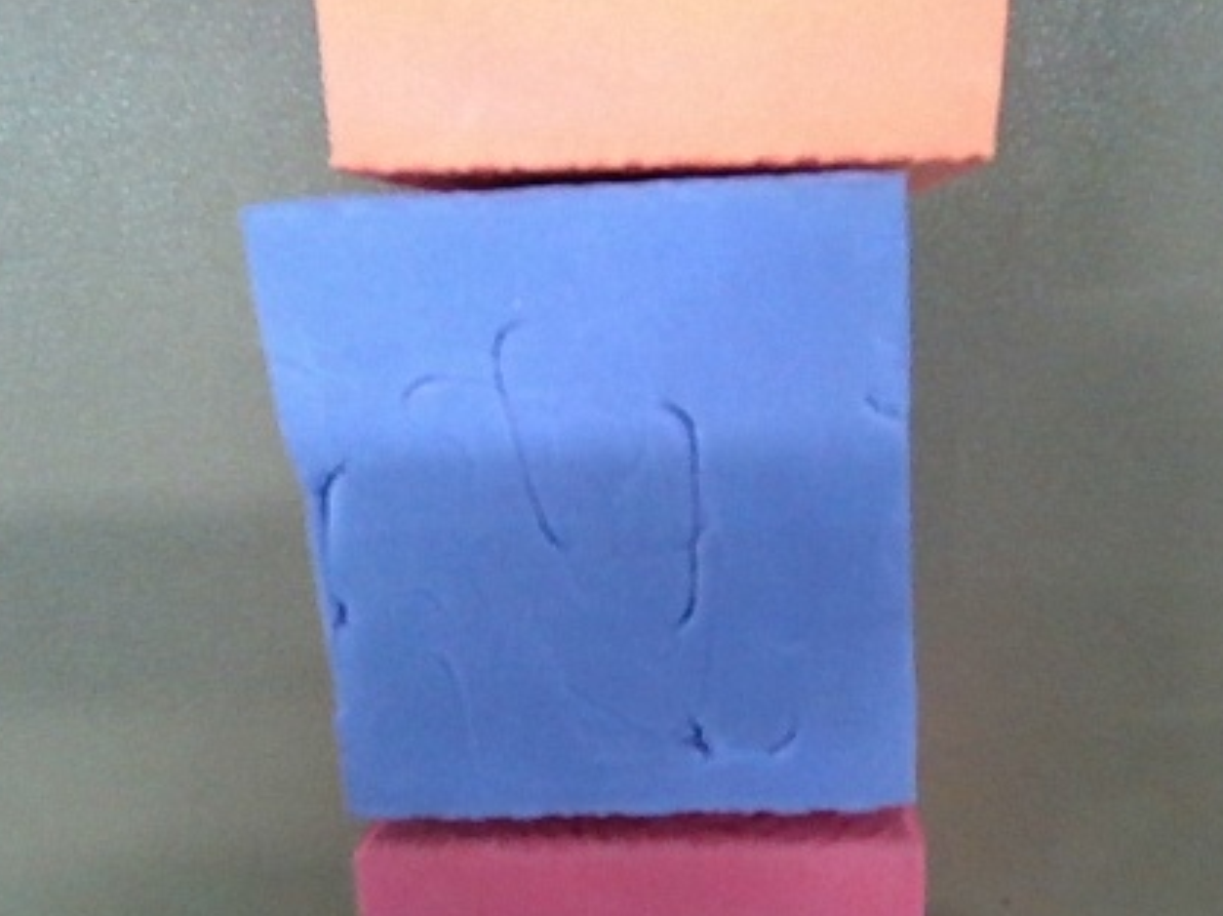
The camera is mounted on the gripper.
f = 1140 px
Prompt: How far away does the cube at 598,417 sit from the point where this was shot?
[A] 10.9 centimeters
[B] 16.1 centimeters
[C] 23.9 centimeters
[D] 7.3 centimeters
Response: [A] 10.9 centimeters

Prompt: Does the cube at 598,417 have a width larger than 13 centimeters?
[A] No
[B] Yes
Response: [A] No

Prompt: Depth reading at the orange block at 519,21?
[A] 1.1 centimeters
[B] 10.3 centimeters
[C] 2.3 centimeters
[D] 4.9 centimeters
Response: [B] 10.3 centimeters

